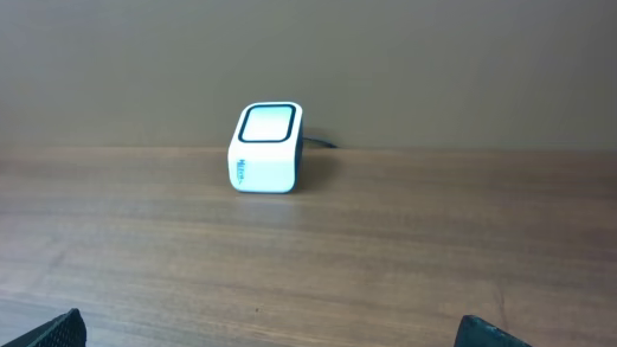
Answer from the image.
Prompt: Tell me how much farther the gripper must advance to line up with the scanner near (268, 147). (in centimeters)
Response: 41.1

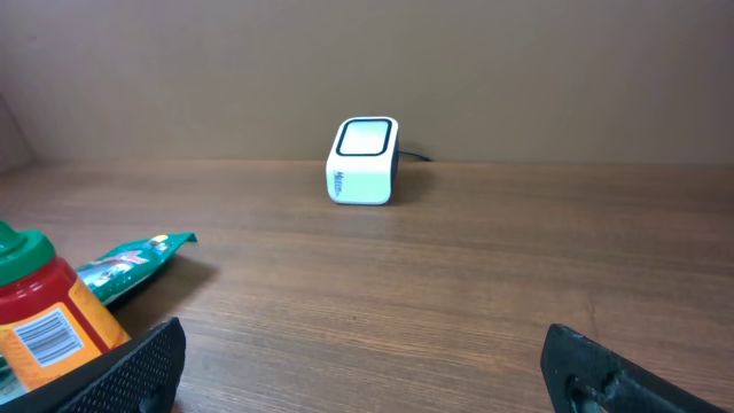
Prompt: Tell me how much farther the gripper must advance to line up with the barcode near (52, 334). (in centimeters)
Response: 10.3

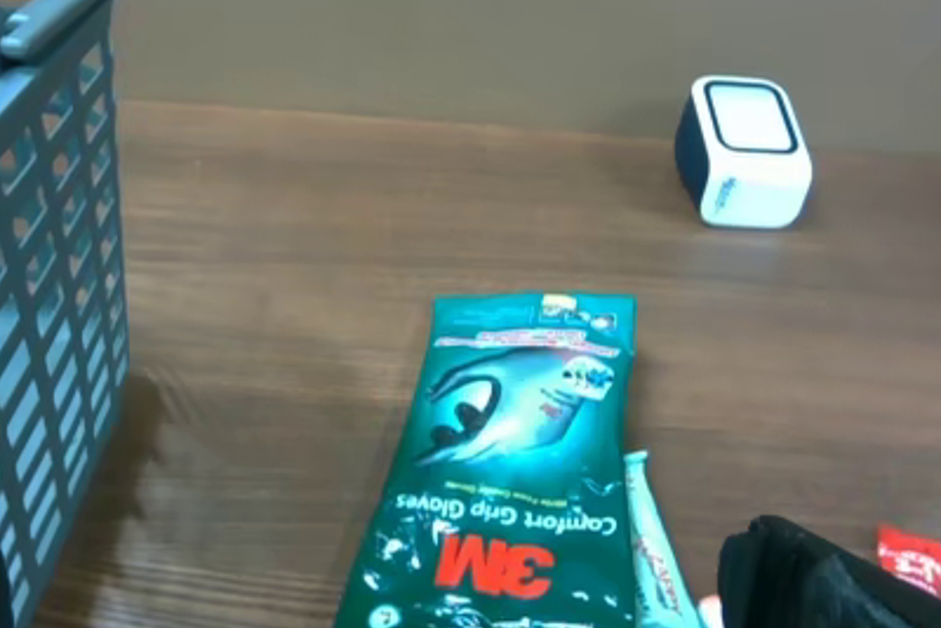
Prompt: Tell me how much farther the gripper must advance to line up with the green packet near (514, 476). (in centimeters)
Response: 25.2

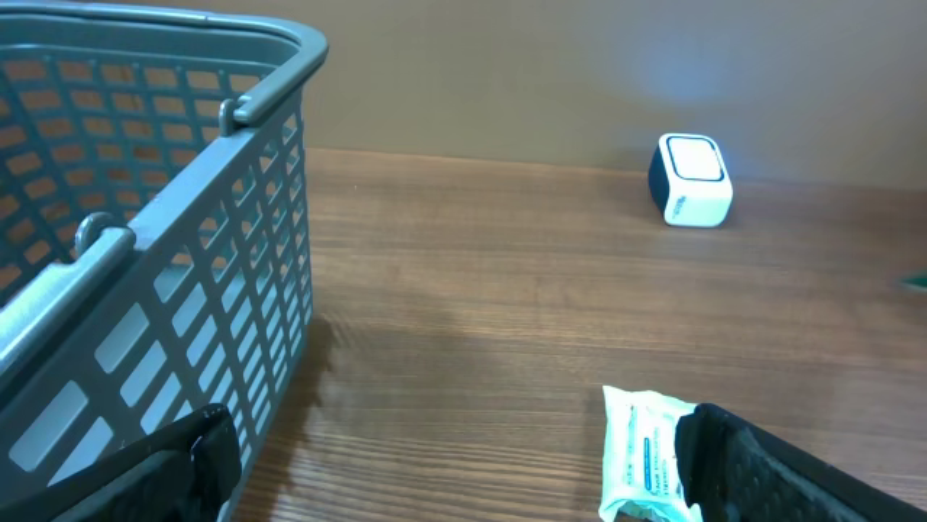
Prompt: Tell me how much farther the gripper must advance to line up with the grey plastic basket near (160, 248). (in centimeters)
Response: 9.2

